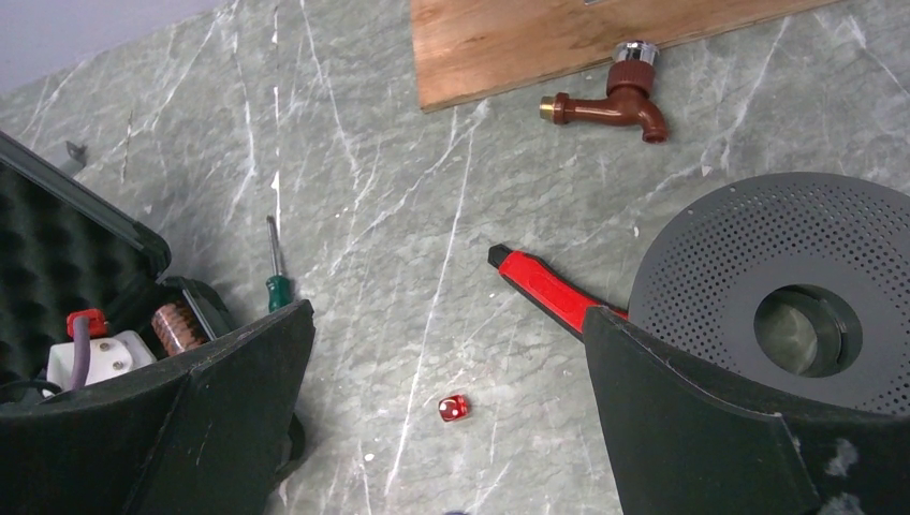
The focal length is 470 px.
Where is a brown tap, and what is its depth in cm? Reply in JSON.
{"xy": [627, 107], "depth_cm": 38.4}
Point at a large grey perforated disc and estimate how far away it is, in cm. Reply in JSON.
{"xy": [788, 230], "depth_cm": 28.7}
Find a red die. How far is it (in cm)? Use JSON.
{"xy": [453, 405], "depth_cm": 36.8}
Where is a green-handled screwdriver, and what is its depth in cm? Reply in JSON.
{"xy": [276, 283], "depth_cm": 44.5}
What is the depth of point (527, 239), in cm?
40.3
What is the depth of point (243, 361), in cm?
10.3
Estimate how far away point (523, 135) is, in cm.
43.0
